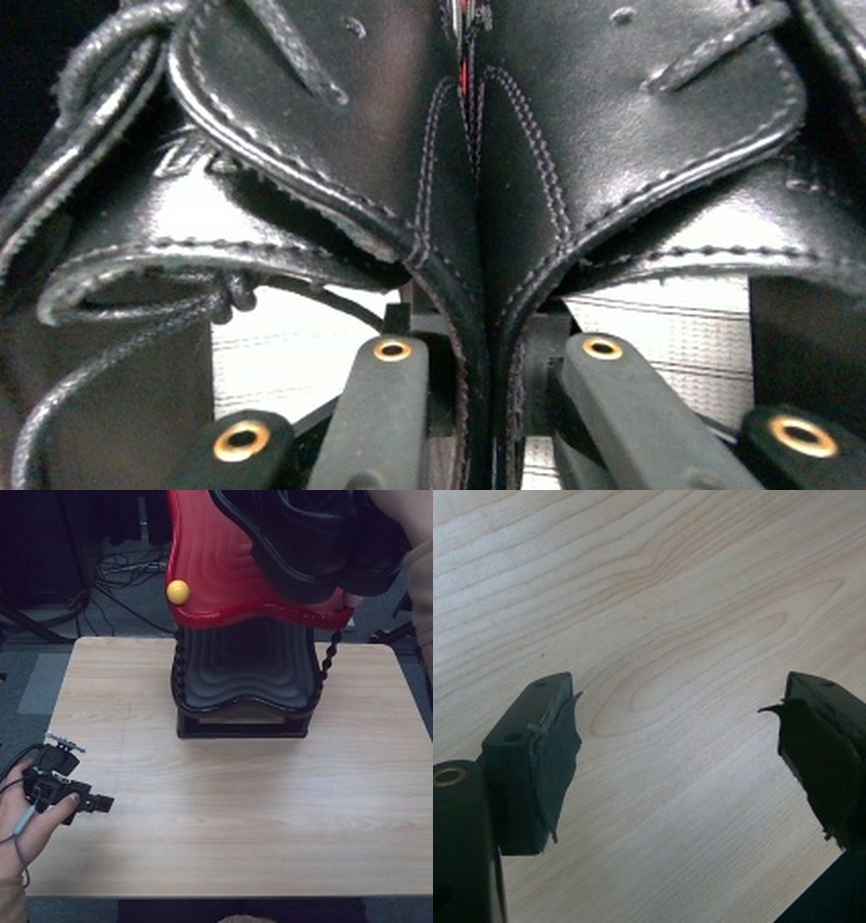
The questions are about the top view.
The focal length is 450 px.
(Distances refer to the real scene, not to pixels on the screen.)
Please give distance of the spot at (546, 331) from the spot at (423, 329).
22 millimetres

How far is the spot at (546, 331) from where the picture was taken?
78 millimetres

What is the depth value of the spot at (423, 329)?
82 millimetres

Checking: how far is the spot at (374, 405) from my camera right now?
61 millimetres

